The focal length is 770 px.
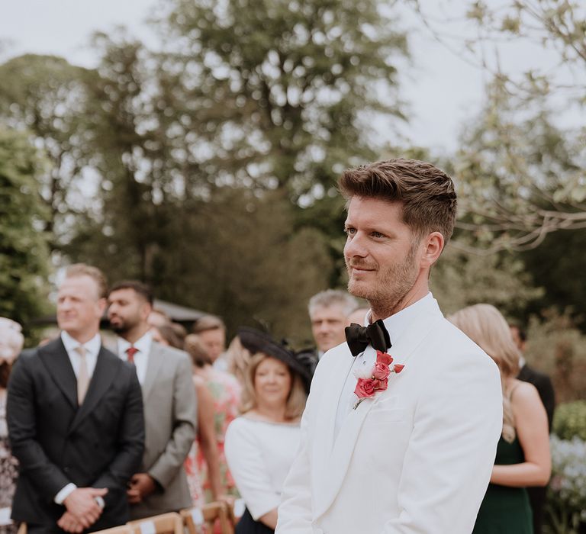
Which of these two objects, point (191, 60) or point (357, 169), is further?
point (191, 60)

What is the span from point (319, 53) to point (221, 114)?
15.0 ft

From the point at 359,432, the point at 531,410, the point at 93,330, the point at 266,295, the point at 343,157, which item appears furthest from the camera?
the point at 343,157

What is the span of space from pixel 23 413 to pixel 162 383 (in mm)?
1157

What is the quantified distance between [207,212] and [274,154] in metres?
4.01

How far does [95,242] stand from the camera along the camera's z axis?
23.8 m

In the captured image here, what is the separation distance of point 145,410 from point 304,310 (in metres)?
16.2

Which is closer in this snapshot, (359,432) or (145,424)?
(359,432)

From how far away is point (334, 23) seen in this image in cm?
2644

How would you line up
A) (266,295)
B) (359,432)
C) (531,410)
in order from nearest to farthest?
(359,432) → (531,410) → (266,295)

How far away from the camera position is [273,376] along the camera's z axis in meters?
4.29

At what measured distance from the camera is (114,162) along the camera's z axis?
77.1 ft

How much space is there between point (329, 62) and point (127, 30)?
269 inches

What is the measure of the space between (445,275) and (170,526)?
20.5 meters

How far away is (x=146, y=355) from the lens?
5.34m

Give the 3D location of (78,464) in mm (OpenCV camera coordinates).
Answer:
(-1178, 1090, 4230)

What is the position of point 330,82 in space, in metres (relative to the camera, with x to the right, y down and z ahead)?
(1.30, -6.50, 27.02)

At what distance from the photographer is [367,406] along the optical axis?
206 centimetres

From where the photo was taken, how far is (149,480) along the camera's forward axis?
4883mm

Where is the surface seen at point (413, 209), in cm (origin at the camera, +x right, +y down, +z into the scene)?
(33, -16, 208)

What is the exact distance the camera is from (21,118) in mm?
28359

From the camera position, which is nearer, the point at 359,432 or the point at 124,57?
the point at 359,432

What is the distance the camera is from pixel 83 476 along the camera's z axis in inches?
167
